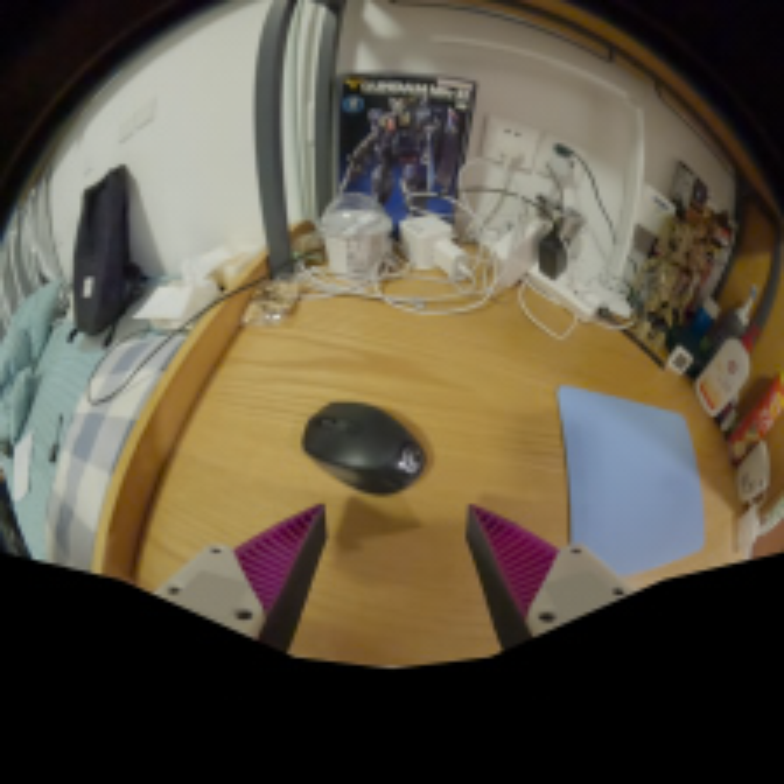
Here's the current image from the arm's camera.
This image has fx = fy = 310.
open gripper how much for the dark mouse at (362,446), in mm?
About 58 mm
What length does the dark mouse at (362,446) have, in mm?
About 88 mm
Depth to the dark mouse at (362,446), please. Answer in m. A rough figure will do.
About 0.22 m
